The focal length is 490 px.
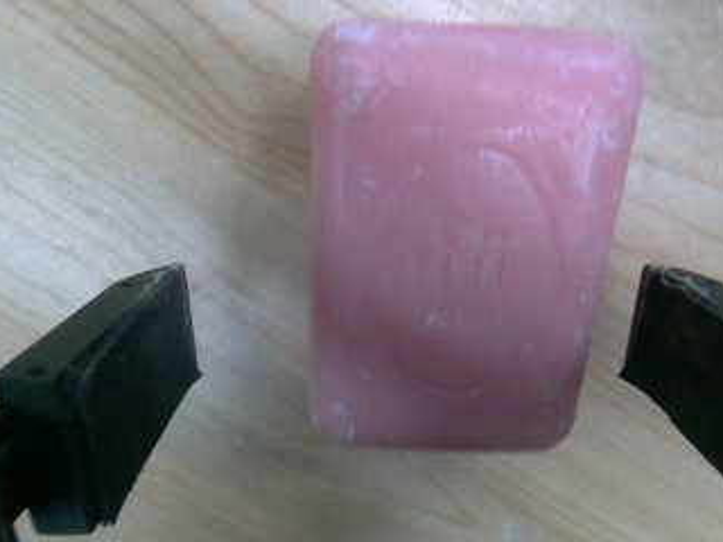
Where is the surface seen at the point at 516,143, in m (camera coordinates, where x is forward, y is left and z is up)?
(0.069, -0.022, 0.018)

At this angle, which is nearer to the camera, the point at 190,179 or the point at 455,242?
the point at 455,242

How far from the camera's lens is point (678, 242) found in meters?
0.102

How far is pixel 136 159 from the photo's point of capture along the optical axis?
0.101 m

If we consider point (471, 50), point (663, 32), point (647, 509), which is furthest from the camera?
point (647, 509)

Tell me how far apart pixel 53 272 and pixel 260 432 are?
5.9 centimetres

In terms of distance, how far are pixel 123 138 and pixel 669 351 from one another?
110mm

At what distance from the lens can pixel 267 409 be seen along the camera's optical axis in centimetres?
11.8

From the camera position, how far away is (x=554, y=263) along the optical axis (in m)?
0.074

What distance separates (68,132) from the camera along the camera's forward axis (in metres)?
0.100

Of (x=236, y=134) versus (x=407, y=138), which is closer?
(x=407, y=138)

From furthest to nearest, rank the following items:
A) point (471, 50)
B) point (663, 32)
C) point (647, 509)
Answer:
point (647, 509) → point (663, 32) → point (471, 50)

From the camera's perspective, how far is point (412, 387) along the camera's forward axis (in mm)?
82

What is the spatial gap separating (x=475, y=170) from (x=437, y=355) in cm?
3.0

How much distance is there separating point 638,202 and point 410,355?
0.061 meters

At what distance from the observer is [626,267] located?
0.341 ft

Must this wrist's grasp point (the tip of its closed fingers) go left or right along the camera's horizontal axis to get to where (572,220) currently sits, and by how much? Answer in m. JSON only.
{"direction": "right", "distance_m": 0.018}

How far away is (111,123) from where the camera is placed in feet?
0.326

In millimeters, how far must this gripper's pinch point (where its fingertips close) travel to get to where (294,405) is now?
38

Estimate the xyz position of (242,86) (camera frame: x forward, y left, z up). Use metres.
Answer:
(0.096, 0.023, 0.036)

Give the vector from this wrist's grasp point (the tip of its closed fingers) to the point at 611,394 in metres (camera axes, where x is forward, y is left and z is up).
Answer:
(0.002, -0.046, -0.021)

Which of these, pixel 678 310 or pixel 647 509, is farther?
pixel 647 509

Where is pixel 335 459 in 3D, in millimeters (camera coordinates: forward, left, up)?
(122, 6, -47)

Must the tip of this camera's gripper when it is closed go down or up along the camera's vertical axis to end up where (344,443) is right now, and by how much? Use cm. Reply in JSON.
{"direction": "down", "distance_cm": 2.3}

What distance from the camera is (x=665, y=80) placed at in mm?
92

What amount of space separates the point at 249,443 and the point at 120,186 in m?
0.067

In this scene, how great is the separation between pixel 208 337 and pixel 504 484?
82 millimetres
